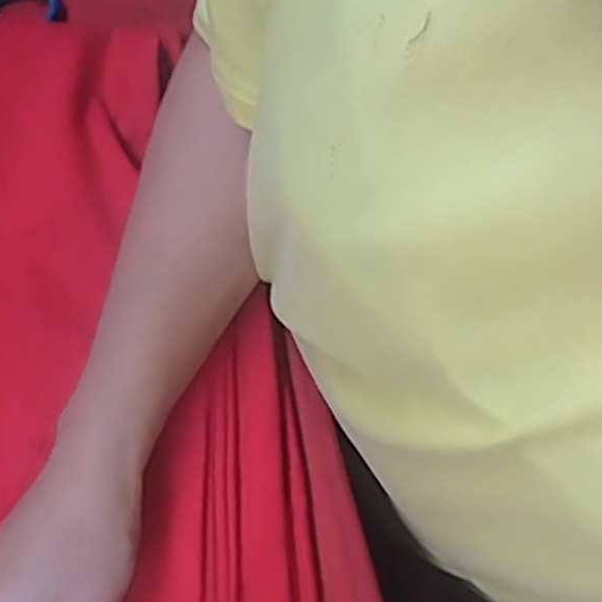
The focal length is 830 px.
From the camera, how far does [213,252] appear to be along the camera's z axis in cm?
36.9

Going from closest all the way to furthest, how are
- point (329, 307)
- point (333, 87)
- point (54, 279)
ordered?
1. point (333, 87)
2. point (329, 307)
3. point (54, 279)

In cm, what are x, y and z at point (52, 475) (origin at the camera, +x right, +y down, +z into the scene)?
(-11.0, 7.7, 35.6)

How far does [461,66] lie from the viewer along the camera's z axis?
20.7 cm

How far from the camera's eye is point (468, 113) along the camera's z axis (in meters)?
0.208

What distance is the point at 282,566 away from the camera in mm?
389

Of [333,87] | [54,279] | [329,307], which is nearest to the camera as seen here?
[333,87]

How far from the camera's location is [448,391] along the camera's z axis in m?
0.252

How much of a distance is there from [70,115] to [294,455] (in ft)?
0.704

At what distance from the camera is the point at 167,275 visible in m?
0.365

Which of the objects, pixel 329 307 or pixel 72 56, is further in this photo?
pixel 72 56

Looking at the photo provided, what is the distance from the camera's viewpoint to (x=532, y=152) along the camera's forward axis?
19.9 centimetres

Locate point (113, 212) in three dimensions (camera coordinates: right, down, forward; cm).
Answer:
(-10.0, -4.7, 43.3)

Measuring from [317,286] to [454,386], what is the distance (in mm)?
64

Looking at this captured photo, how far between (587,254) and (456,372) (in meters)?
0.059

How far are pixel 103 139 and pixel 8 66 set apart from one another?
2.49 inches

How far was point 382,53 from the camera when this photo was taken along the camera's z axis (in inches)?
8.74

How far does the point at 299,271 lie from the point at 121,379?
0.111 meters

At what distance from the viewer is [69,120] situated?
436 mm

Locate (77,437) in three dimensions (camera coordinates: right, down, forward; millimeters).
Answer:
(-99, 61, 360)

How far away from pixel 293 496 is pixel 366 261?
186mm

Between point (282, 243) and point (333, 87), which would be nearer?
point (333, 87)
